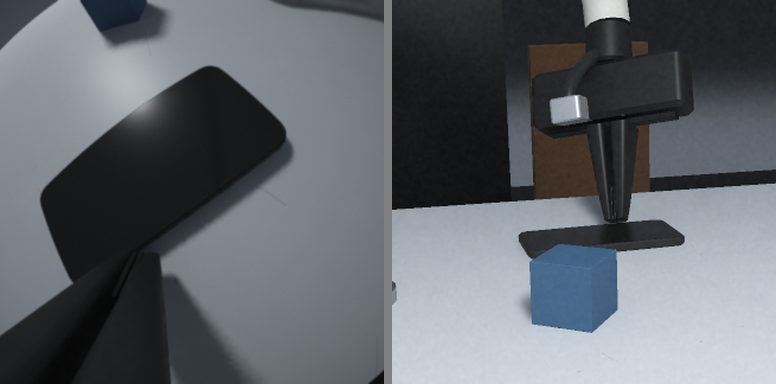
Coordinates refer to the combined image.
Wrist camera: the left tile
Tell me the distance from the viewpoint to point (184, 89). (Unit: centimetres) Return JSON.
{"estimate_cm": 11.1}

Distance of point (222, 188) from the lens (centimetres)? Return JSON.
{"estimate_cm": 9.6}

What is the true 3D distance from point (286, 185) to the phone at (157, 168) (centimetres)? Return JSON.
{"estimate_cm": 6.4}

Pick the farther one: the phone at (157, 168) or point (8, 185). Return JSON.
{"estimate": "point (8, 185)"}

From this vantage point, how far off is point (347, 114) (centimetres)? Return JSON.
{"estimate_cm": 10.0}

